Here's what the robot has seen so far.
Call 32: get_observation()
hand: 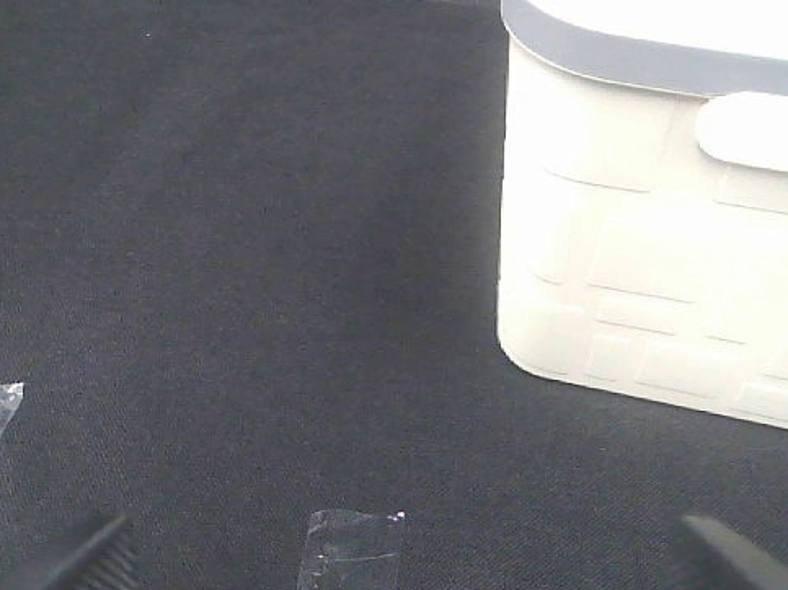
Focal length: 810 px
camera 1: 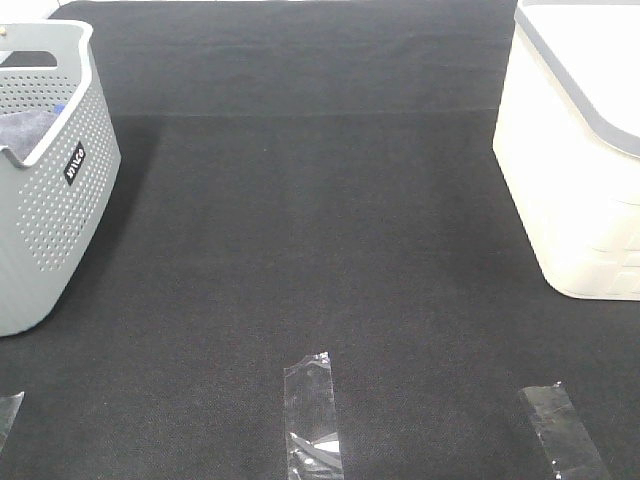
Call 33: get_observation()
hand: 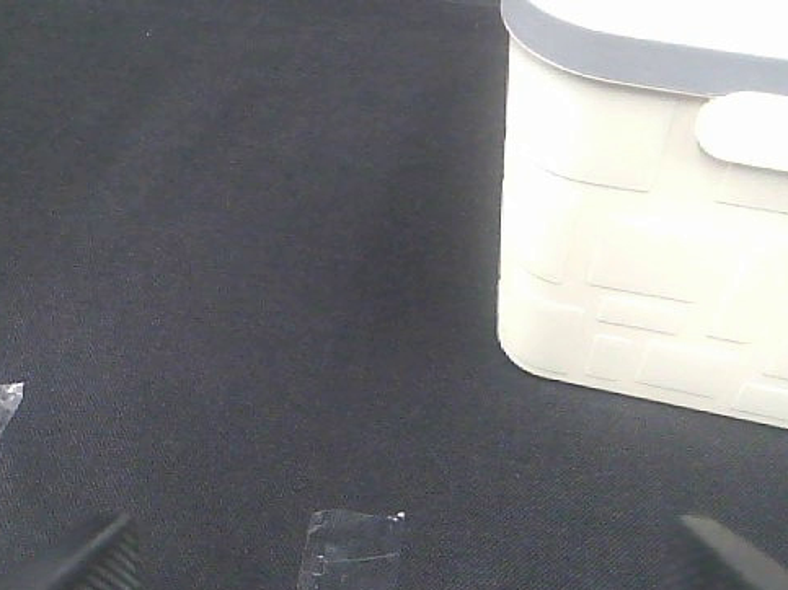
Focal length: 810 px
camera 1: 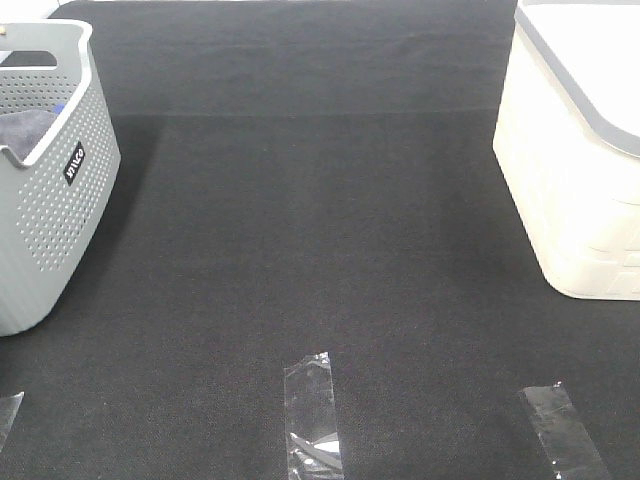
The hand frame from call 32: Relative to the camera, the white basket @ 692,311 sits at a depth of 35.4 centimeters.
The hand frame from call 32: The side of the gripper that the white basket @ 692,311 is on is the right.
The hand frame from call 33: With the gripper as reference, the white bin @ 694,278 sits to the right.
